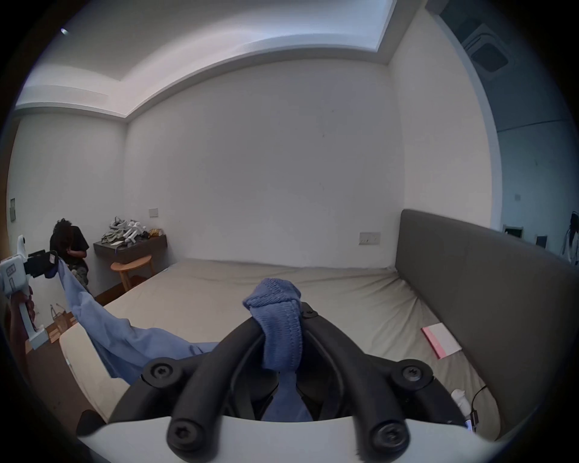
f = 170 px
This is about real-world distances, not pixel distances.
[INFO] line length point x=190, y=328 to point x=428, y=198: 1536 mm
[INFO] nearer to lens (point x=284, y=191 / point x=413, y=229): point x=413, y=229
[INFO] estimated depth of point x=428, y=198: 836 mm
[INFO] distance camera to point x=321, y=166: 1218 mm
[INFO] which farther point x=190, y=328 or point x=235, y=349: point x=190, y=328
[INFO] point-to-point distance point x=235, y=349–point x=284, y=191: 1291 mm
